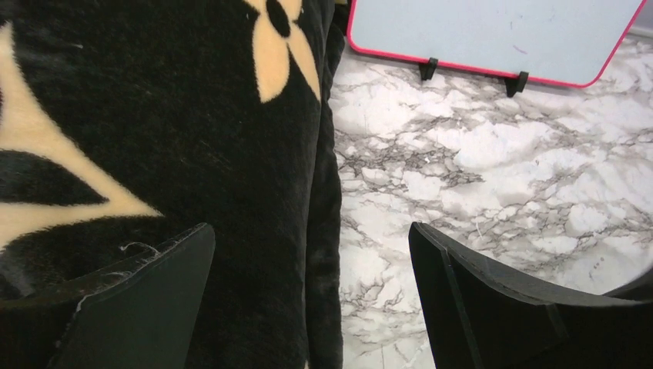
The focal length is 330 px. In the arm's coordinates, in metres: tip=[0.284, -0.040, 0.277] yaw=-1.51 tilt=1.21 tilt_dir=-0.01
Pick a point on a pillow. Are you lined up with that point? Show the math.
Pillow: at (166, 124)
Where the gripper would land if it went straight down: (293, 260)
Gap right in the image ~ -0.082 m
Gap up in the image ~ 0.068 m
Image right, in the arm's axes = (cos(yaw), sin(yaw)) = (cos(-1.51), sin(-1.51)) = (0.061, -0.998)
Image up, in the arm's axes = (-sin(yaw), cos(yaw)) = (0.998, 0.061)
Move = gap right * image right + gap up * image up = -0.082 * (0.061, -0.998) + 0.068 * (0.998, 0.061) = (0.063, 0.086) m
Target = tip + move = (0.284, -0.040) + (0.063, 0.086) = (0.347, 0.046) m
Distance to move = sqrt(0.063**2 + 0.086**2) = 0.107 m
Lined up (within 0.02 m)? 0.107 >= 0.02, so no
